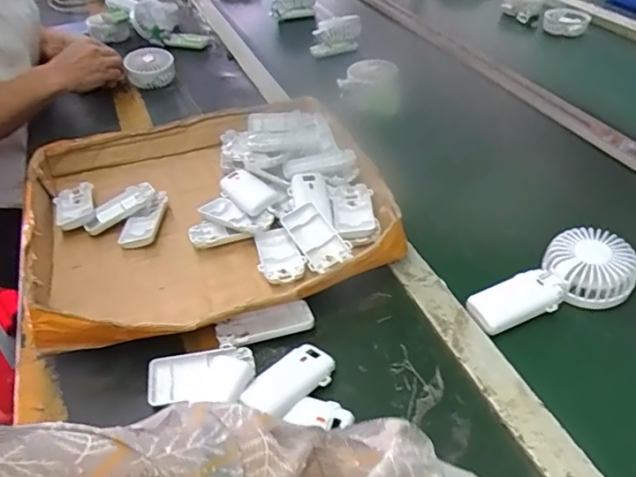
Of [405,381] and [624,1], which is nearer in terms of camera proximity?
[405,381]

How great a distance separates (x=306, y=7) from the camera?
3.995 feet

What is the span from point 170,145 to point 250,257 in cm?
26.2

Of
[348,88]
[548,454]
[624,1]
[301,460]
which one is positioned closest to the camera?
[301,460]

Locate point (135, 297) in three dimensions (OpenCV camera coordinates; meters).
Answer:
(-0.199, 0.064, 0.552)

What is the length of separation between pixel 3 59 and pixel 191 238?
49.8 cm

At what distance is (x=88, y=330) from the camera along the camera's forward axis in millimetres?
454

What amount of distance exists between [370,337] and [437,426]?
10.5 centimetres

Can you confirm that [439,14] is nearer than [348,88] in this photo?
No

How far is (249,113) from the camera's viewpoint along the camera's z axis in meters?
0.767

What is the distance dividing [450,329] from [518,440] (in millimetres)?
119

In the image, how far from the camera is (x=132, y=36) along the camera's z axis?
107.7 centimetres

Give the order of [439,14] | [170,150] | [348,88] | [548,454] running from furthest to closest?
[439,14]
[348,88]
[170,150]
[548,454]

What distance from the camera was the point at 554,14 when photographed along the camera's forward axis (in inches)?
42.57

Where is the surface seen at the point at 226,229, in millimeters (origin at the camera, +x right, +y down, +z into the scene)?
(-111, -11, 612)

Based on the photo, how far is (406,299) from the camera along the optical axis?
0.542m

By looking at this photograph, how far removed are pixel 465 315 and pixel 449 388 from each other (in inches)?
3.38

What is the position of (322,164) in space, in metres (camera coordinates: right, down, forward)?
(0.006, -0.096, 0.658)

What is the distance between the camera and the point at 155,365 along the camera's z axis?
1.561 ft

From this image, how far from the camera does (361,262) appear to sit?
519 millimetres

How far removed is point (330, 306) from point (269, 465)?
29.5 cm

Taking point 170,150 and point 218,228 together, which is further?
point 170,150

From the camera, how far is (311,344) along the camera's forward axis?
1.611 feet
